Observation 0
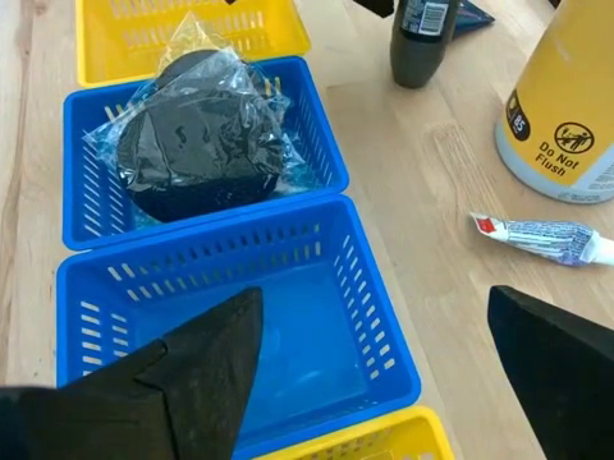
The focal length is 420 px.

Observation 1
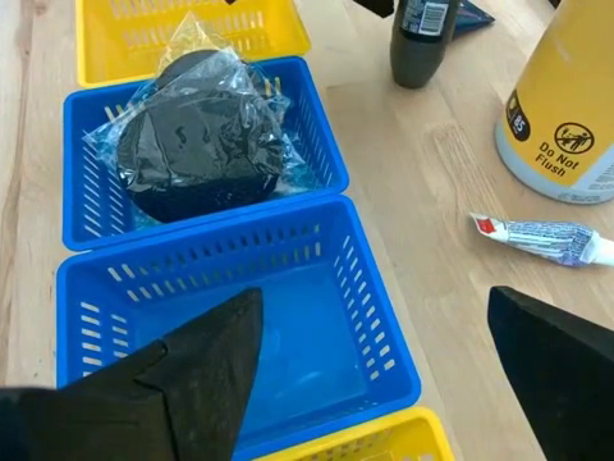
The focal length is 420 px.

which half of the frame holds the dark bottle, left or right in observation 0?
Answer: Right.
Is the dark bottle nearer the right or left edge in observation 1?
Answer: Right.
